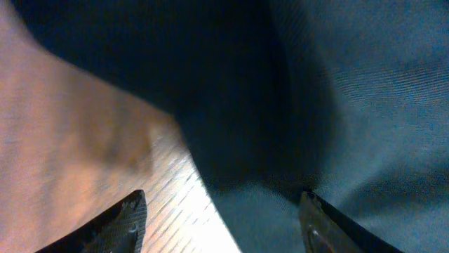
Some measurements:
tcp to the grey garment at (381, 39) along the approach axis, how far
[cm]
2.4 centimetres
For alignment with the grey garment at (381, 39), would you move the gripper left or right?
right
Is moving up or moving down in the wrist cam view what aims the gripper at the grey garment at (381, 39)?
up
